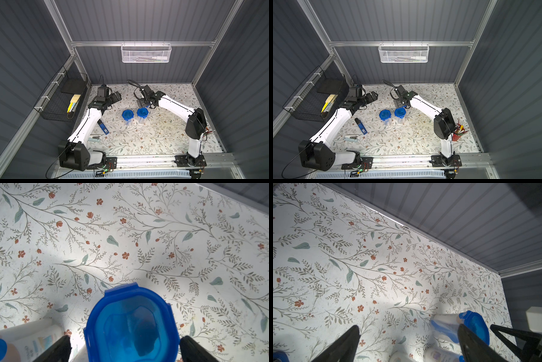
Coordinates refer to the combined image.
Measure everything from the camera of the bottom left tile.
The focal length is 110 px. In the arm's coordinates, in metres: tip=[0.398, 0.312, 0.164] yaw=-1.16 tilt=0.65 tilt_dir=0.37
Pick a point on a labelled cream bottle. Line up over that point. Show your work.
Labelled cream bottle: pixel (32, 346)
Going straight down, the gripper lands at: (126, 316)
Gap right in the image ≈ -0.130 m
Gap up in the image ≈ -0.028 m
Image right, in the arm's axes = (cos(yaw), sin(yaw)) = (cos(-1.16), sin(-1.16)) = (0.399, -0.917)
Image up, in the arm's axes = (-sin(yaw), cos(yaw)) = (0.917, 0.399)
Move = gap right × image right + gap up × image up = -0.130 × (0.399, -0.917) + (-0.028) × (0.917, 0.399) = (-0.078, 0.108) m
Target = tip + move = (0.398, 0.312) + (-0.078, 0.108) = (0.320, 0.420) m
Length of the move = √((-0.078)² + 0.108²) = 0.133 m
Lined up before moving (within 0.02 m)? 0.133 ≥ 0.02, so no
